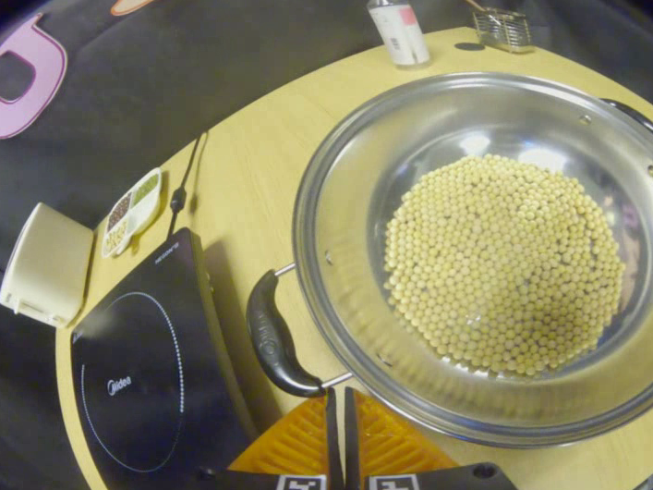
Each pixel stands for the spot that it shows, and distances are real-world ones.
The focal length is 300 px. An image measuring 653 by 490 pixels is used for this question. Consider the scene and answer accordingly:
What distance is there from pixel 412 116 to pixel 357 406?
0.230 m

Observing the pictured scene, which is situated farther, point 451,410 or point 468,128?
point 468,128

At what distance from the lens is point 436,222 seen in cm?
21.2

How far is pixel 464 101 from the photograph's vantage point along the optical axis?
19.8cm

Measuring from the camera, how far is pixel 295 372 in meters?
0.130

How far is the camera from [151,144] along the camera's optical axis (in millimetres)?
458

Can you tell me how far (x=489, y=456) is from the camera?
12.4 centimetres

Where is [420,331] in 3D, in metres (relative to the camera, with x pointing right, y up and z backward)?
(0.062, -0.063, -0.179)

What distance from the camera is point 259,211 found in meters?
0.312

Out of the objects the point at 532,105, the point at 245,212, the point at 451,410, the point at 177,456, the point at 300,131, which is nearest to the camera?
the point at 451,410

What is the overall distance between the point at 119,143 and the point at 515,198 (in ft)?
1.939

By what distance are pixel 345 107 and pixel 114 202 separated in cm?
49.8

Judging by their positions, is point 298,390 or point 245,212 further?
point 245,212

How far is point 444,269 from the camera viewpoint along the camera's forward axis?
0.636 feet

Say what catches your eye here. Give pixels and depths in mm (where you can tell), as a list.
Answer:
- counter (259, 165): 360 mm
- induction cooktop (140, 377): 193 mm
- bottle (398, 27)
- small wire holder (502, 29)

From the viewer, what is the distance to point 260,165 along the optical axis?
358 millimetres

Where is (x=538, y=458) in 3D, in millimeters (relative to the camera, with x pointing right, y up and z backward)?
(143, -157, -107)

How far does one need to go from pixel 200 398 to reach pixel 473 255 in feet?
0.736
